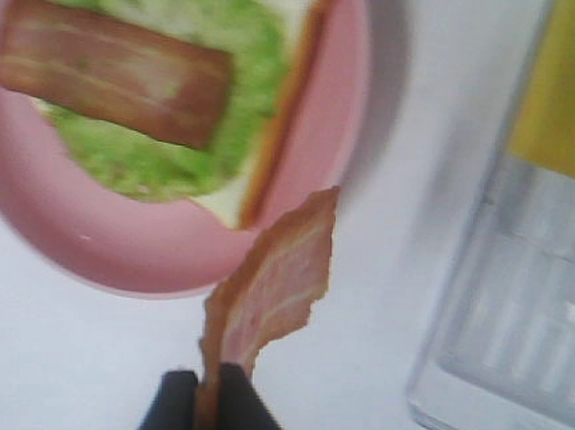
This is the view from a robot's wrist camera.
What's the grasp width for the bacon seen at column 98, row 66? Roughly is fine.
4 cm.
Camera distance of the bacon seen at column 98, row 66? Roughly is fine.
29 cm.
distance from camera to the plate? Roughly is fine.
32 cm.
